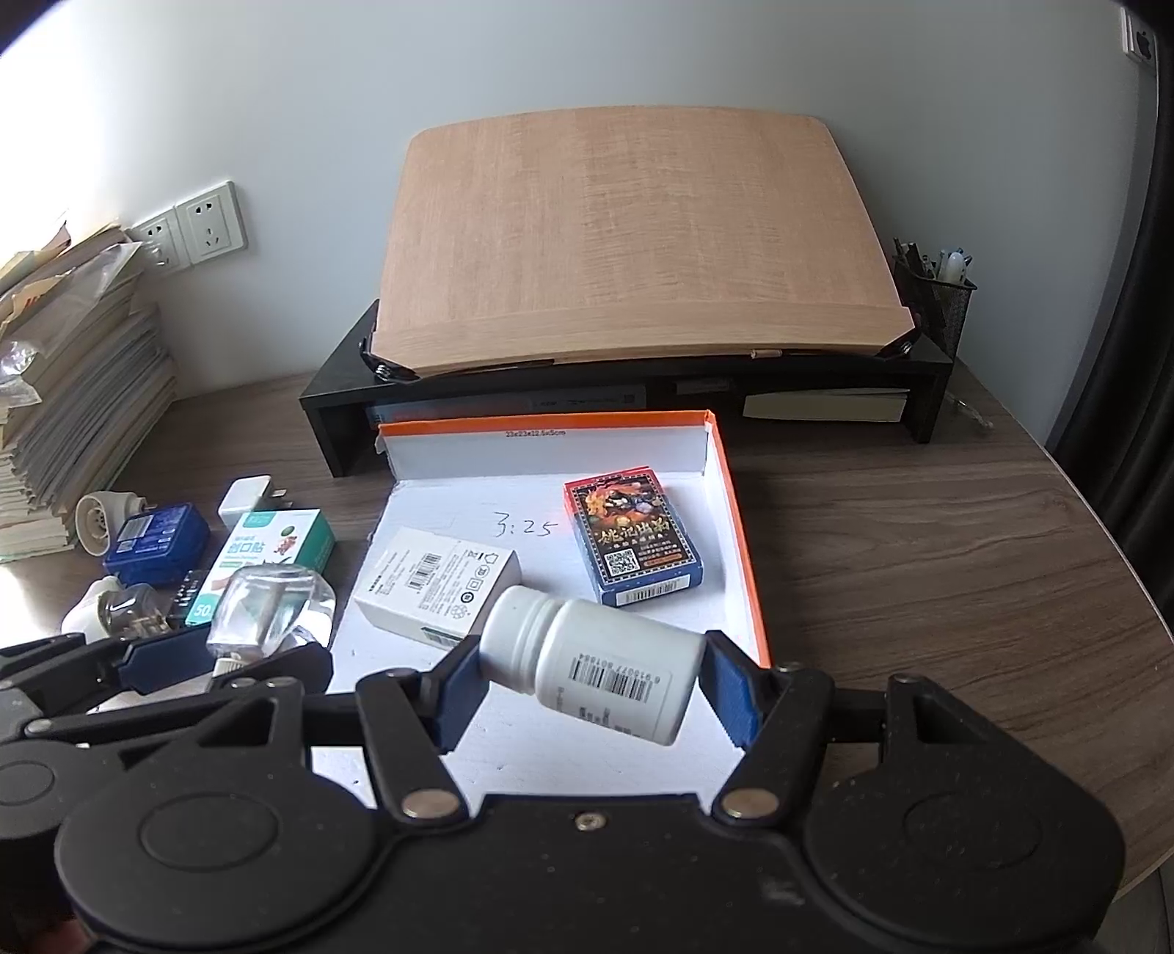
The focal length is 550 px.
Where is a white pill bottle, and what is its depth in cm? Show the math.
Pixel: (602, 672)
Edge pixels: (481, 632), (692, 692)
Apparent size = sqrt((692 - 481)^2 + (692 - 632)^2) = 219 px
Physical size: about 5.1 cm
Distance from the camera = focal length * physical size / apparent size = 550 * 5.1 / 219 = 12.8 cm
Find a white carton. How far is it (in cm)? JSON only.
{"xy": [436, 591], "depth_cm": 27.6}
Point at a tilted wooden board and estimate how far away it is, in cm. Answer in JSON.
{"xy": [624, 243], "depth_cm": 35.8}
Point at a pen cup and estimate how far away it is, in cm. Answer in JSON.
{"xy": [936, 301], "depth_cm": 43.2}
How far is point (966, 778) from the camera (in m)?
0.05
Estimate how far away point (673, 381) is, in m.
0.44
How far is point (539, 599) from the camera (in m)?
0.13
